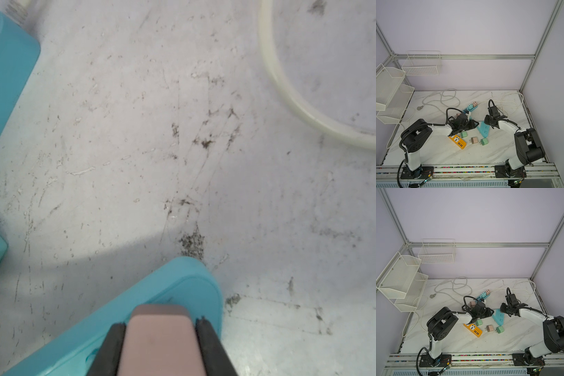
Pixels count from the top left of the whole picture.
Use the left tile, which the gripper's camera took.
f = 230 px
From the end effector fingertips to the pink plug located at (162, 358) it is 2.5 cm.
